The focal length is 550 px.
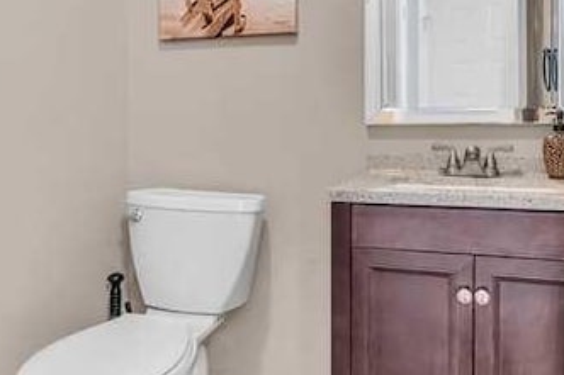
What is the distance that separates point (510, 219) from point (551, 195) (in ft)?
0.34

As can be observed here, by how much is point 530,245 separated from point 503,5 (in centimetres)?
85

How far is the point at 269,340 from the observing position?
2023 mm

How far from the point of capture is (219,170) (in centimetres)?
204

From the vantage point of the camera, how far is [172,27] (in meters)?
2.05

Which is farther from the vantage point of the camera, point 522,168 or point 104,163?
point 104,163

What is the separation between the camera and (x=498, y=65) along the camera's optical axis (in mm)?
1683

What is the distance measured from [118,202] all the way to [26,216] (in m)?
0.42

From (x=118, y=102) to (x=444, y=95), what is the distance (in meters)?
1.20

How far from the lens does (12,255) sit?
1.69m

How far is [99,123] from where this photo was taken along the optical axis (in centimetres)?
201

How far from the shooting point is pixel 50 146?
71.0 inches

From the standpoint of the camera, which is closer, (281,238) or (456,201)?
(456,201)

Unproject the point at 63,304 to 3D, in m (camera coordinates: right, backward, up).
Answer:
(-0.69, -1.88, -0.37)

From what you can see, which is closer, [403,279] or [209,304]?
[403,279]

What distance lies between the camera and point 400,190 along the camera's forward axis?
132 cm

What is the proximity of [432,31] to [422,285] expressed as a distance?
0.89 m

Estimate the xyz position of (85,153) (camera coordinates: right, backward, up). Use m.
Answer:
(-0.67, -1.96, 0.12)

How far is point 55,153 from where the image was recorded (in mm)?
1826

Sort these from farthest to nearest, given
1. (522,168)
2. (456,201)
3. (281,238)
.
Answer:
(281,238)
(522,168)
(456,201)

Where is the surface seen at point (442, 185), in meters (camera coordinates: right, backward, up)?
(0.42, -1.39, 0.01)

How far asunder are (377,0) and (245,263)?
3.18ft

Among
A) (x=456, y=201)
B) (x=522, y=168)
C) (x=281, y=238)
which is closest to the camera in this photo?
(x=456, y=201)
